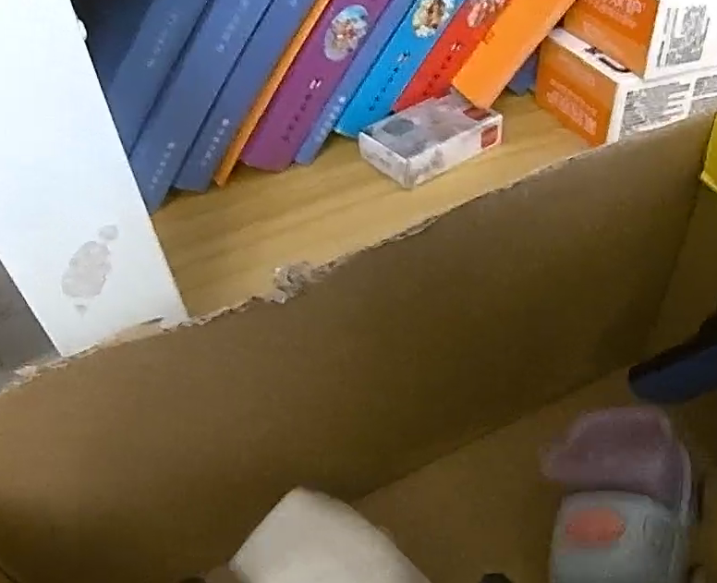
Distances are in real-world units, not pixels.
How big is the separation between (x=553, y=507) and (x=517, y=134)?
16.2 centimetres

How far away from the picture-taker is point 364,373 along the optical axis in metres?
0.177

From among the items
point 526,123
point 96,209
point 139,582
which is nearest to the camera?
point 96,209

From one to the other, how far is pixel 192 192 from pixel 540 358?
155 mm

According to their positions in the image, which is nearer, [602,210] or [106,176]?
[106,176]

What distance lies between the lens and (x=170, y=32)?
0.759 ft

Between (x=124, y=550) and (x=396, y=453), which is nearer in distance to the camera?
(x=124, y=550)

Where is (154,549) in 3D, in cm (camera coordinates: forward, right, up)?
(18.4, -6.0, -7.3)

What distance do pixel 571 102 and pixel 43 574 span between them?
10.80 inches

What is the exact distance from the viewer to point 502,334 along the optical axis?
196 millimetres

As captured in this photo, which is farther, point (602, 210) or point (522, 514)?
point (522, 514)

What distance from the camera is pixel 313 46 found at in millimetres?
256

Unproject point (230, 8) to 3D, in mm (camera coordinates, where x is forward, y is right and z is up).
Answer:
(234, -45, 104)

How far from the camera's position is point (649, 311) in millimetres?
232

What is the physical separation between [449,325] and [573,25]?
7.05 inches

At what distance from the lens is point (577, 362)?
0.761 ft

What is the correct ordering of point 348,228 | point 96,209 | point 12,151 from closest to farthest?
point 12,151 < point 96,209 < point 348,228

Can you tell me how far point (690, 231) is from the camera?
0.204m

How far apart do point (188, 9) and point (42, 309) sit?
12.3 centimetres

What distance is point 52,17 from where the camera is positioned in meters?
0.127

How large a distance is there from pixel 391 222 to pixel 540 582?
0.467 feet

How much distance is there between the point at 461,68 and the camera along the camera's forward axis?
296 millimetres

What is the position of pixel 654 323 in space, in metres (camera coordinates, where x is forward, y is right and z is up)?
(0.241, 0.110, -0.009)
